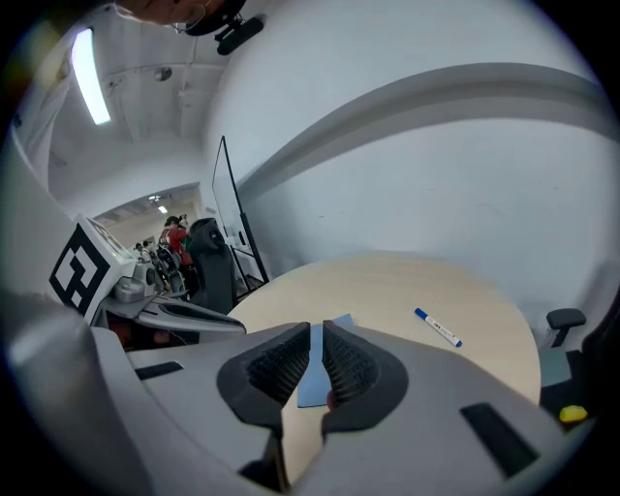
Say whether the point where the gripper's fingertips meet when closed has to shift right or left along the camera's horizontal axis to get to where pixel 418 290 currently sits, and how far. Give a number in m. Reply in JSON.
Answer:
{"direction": "right", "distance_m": 0.360}

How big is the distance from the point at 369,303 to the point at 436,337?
21.8cm

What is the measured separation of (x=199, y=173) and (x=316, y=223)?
2861mm

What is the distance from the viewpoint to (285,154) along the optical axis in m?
0.955

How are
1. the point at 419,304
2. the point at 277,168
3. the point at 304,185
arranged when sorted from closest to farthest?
1. the point at 419,304
2. the point at 304,185
3. the point at 277,168

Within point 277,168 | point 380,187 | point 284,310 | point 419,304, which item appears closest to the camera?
point 419,304

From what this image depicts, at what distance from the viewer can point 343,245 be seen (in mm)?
1008

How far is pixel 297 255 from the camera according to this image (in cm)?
143.2

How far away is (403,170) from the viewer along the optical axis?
58.4 centimetres

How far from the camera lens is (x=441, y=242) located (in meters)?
0.570

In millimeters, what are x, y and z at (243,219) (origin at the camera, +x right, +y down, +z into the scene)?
(-484, -200, 961)

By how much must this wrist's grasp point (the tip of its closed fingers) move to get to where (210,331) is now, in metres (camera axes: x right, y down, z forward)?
(-0.082, 0.020, -0.004)

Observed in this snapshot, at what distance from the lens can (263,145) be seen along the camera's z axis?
3.199ft

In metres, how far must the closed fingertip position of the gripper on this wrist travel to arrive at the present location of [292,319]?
0.404

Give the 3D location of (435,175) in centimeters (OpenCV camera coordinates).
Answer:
(54.0, -31.8, 49.5)

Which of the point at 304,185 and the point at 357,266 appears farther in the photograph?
the point at 304,185

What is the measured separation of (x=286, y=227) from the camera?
141.1cm

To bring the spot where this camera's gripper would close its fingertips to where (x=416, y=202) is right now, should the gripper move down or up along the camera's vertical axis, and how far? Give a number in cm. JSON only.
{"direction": "up", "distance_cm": 26.8}

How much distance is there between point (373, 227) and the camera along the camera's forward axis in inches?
31.64

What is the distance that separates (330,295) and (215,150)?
2.565 m

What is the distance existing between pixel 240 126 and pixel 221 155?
0.471m

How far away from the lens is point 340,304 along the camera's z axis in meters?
0.473

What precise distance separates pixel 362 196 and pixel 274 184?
0.876 meters

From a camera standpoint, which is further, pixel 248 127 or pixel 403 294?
pixel 248 127

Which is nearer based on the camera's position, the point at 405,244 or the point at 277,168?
the point at 405,244

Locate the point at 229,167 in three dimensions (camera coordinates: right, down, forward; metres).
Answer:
(-0.588, -0.569, 0.872)

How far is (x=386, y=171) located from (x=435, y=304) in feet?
2.059
